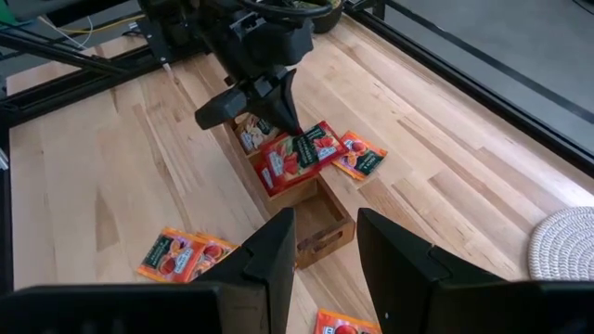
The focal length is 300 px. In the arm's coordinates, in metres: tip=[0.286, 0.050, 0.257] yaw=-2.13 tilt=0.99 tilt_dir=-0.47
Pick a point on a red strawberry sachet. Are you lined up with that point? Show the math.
Red strawberry sachet: at (298, 154)
Spot straight below the gripper: (346, 329)
Offset right in the image: about -0.047 m
Offset up in the image: about 0.202 m
Image right, in the arm's axes = (cos(yaw), sin(yaw)) = (cos(-2.13), sin(-2.13)) = (-0.531, -0.848)
Image up, in the arm's axes = (-sin(yaw), cos(yaw)) = (0.848, -0.531)
Move = offset right * image right + offset up * image up = -0.047 * (-0.531, -0.848) + 0.202 * (0.848, -0.531) = (0.196, -0.067) m
New position = tip + move = (0.286, 0.050) + (0.196, -0.067) = (0.482, -0.017) m
Distance to move = sqrt(0.196^2 + (-0.067)^2) = 0.207 m
Lined up (within 0.02 m)? 0.207 >= 0.02, so no
